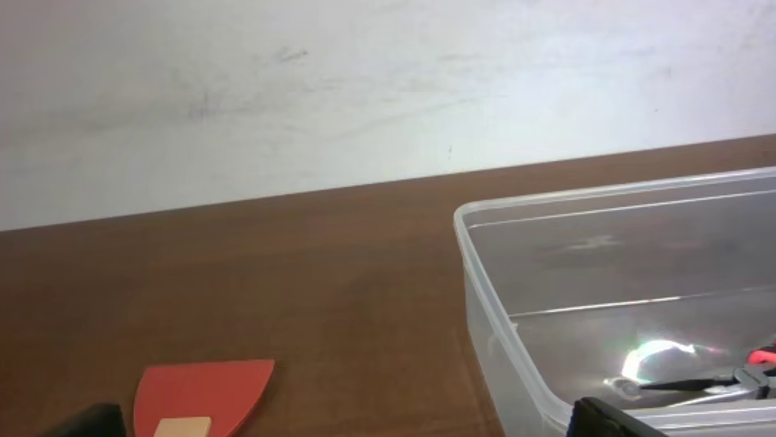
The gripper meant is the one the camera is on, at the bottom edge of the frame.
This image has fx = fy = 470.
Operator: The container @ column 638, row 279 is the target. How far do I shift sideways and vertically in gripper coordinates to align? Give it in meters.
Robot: 0.218 m to the right / 0.096 m down
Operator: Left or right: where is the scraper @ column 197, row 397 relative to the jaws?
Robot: Left
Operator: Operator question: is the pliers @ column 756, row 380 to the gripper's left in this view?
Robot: No
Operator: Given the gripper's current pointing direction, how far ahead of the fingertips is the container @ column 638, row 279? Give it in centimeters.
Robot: Approximately 23.9 cm
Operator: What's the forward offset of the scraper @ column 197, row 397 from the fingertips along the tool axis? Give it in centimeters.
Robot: Approximately 16.9 cm
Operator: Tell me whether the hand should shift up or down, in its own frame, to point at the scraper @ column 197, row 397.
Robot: Down
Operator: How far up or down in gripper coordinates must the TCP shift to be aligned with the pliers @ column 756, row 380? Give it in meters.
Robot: 0.112 m down
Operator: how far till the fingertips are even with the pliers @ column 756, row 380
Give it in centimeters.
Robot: Approximately 14.4 cm
